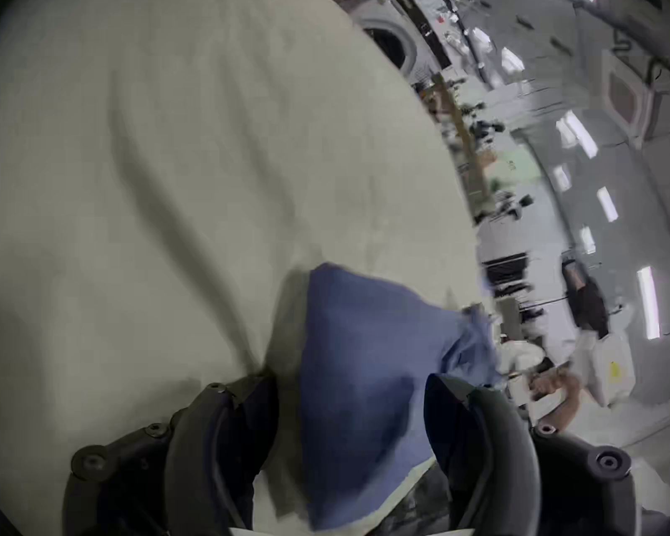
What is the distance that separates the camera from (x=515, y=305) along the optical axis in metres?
2.855

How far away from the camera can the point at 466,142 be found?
1444 millimetres

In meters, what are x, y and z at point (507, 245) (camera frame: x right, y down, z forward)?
(3.594, -0.480, 4.093)

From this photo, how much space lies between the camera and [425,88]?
116.6 centimetres

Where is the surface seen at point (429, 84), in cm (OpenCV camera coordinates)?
(57.9, -117.5, 113.5)

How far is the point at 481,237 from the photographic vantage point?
4391mm

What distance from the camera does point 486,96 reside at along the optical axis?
4.415m

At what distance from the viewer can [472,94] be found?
15.248 ft

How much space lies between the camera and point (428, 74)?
101.5 cm

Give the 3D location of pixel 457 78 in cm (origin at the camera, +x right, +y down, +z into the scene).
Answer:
(331.5, -534.2, 464.8)

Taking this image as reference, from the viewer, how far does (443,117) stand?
4.194 metres

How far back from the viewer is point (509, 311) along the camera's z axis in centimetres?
287.3
